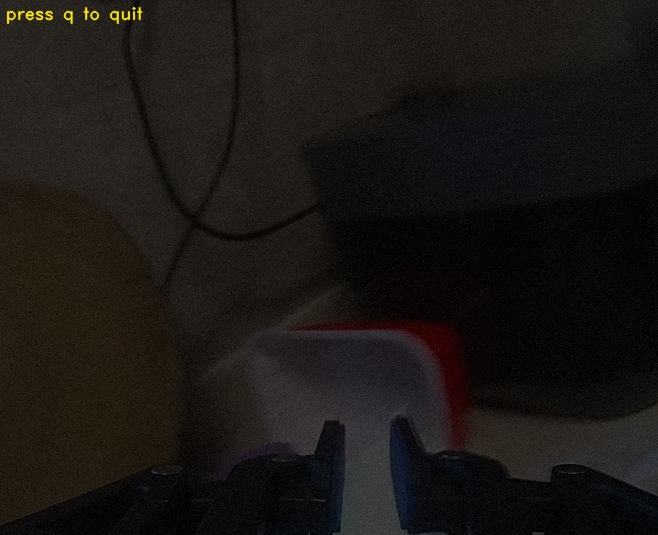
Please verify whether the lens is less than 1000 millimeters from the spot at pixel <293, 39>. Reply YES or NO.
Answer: YES.
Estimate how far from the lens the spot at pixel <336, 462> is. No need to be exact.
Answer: Maybe 115 millimeters.
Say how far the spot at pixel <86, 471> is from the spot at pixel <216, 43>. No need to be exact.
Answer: Approximately 411 millimeters.
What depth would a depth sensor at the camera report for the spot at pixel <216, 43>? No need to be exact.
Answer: The spot at pixel <216, 43> sits about 515 millimeters away.
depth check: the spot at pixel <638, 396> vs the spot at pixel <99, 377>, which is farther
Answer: The spot at pixel <99, 377> is further away.
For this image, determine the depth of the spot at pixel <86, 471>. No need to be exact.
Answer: About 327 millimeters.
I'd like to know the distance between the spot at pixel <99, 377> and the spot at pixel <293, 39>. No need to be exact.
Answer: Around 404 millimeters, point to point.
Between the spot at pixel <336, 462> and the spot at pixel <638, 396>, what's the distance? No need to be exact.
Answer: Approximately 260 millimeters.
